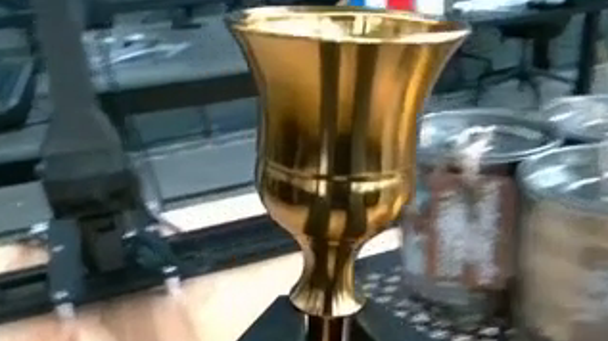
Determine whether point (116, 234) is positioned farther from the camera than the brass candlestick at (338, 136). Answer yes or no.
yes
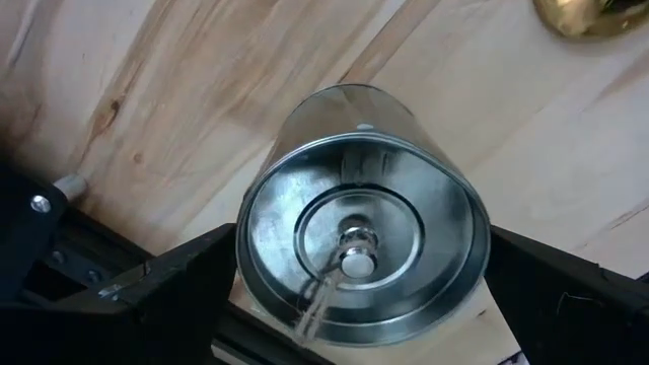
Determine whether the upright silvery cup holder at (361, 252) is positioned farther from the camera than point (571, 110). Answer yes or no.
no
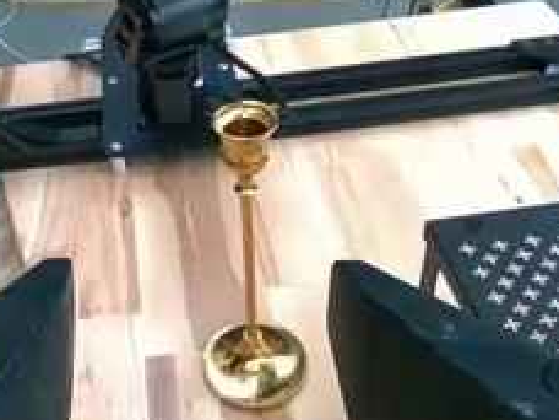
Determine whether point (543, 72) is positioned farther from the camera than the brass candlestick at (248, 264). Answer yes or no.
yes
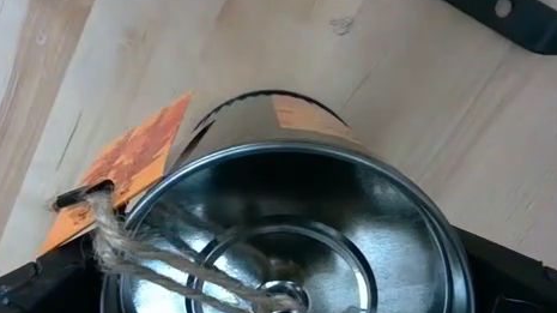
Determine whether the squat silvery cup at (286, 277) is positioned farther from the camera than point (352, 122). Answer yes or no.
no
